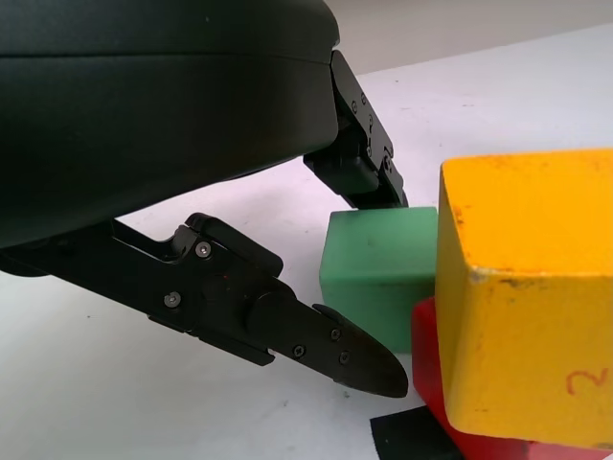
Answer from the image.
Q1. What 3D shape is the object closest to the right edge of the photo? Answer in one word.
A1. Cube

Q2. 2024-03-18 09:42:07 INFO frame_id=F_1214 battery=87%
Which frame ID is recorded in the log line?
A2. The frame ID recorded is F_1214.

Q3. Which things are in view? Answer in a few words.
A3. Colored blocks, a black gripper, a white surface

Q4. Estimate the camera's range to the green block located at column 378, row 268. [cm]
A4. 14.8 centimeters.

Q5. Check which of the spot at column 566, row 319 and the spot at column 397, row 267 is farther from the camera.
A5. The spot at column 397, row 267.

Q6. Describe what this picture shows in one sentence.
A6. A black robotic gripper reaches toward a few colored blocks on a white surface.

